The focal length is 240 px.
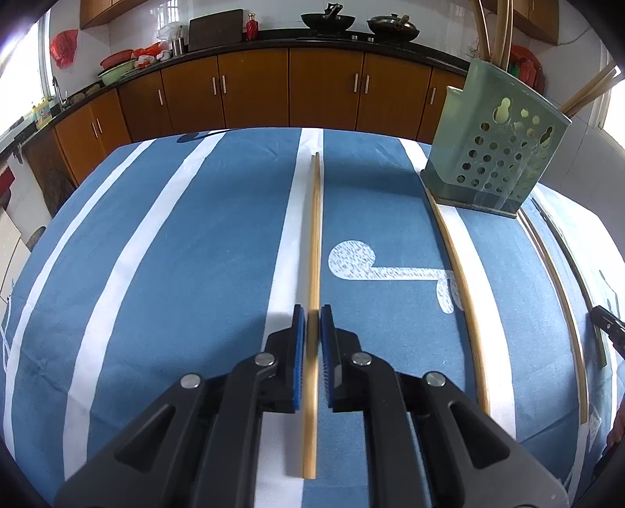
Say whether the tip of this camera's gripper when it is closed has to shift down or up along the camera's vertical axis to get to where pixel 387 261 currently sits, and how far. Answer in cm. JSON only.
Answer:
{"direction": "up", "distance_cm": 3.0}

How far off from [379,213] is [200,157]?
20.6 centimetres

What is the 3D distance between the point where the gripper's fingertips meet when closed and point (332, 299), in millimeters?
16

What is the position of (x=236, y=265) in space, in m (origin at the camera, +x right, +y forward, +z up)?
(-0.048, 0.149, -0.007)

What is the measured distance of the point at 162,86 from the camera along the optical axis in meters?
0.932

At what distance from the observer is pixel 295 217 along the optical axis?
7.05 inches

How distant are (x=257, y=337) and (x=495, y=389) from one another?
0.148 m

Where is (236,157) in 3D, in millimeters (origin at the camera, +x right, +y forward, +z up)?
(-82, 237, 106)

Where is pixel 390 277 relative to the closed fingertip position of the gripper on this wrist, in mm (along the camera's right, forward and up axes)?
(51, 18, 20)

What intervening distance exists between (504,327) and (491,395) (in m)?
0.052

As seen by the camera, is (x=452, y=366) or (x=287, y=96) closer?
(x=452, y=366)

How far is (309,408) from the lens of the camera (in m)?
0.097

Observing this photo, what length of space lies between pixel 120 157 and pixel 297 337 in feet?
1.260

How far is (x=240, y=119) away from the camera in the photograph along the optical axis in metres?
1.169

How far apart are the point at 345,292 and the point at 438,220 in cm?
11.1

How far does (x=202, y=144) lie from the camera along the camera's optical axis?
26.2cm

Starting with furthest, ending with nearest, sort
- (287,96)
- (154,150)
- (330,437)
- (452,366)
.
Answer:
(287,96), (154,150), (452,366), (330,437)

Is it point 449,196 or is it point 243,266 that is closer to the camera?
point 243,266

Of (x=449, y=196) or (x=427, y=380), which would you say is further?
(x=449, y=196)

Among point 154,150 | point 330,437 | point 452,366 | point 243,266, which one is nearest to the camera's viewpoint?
point 330,437

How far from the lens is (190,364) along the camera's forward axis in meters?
0.107

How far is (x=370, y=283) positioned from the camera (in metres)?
0.145

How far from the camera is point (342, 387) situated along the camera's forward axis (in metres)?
0.067

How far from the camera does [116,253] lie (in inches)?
5.87

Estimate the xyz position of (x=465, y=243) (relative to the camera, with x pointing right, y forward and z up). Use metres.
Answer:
(0.129, 0.172, 0.010)

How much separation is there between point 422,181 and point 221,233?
200mm

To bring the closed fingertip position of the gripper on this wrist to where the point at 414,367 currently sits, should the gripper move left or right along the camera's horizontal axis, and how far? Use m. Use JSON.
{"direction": "right", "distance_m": 0.056}
